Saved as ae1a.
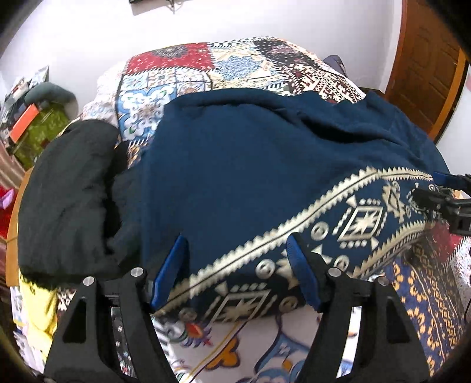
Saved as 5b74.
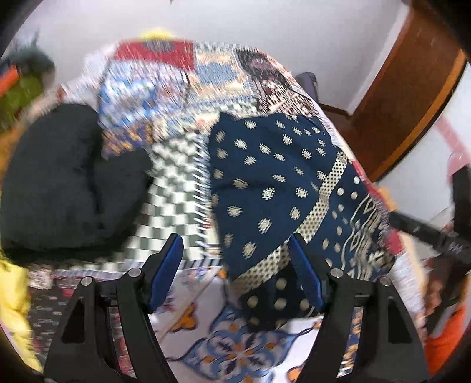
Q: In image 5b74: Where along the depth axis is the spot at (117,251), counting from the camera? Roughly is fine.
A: about 0.16 meters
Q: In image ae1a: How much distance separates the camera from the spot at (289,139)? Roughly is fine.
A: about 0.14 meters
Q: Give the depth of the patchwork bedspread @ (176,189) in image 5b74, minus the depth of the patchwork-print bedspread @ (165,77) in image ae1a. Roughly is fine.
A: -0.11 meters
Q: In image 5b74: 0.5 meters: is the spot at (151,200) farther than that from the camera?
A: no
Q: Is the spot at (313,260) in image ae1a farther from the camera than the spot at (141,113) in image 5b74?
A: no
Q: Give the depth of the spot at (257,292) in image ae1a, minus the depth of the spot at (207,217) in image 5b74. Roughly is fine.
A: -0.11 meters
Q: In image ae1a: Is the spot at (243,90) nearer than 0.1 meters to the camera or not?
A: no
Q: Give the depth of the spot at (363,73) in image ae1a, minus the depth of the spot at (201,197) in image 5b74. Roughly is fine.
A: 0.97 meters
